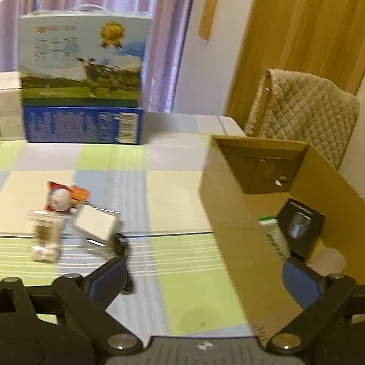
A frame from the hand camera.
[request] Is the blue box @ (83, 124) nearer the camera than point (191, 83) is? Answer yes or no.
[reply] Yes.
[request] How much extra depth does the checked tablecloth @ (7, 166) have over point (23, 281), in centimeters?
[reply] Roughly 18.3 centimetres.
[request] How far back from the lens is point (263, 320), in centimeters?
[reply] Roughly 29.8 centimetres.
